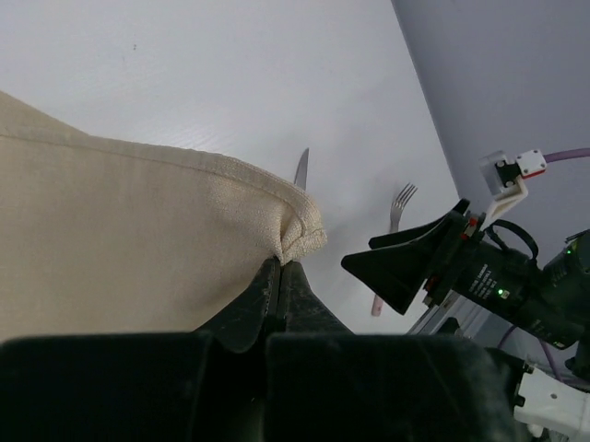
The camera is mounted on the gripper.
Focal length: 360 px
Checking the spot at 413,169 against the spot at 40,279, the farther from the camera turns out to be the spot at 413,169.
Seen from the camera, the spot at 40,243 lies at a depth of 285 millimeters.
The camera sees the spot at 104,326 at a depth of 279 millimeters.
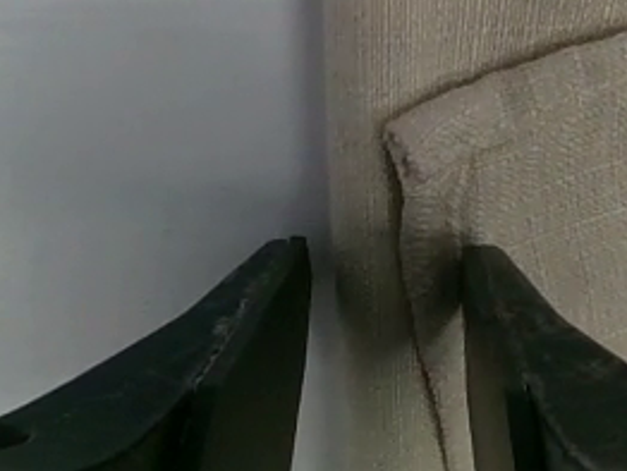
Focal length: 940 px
Checking the spot at 257,32 against the spot at 530,328, the farther from the camera turns out to be the spot at 257,32.
Seen from the camera, the spot at 142,123 lies at a depth of 139 millimeters.
The camera sees the spot at 56,292 at a depth of 149 millimeters.
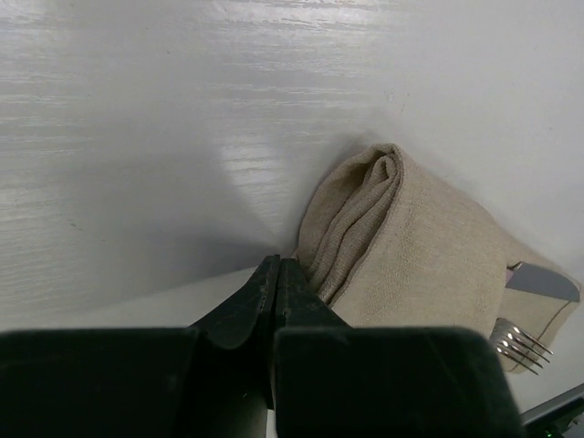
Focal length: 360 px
Checking the spot at 444,107 against the spot at 66,121, the farther from the camera turns out to be the spot at 444,107.
Seen from the camera, the spot at 484,155 lies at a depth of 170 millimeters.
The camera sees the spot at 198,101 at a depth of 107 millimeters.
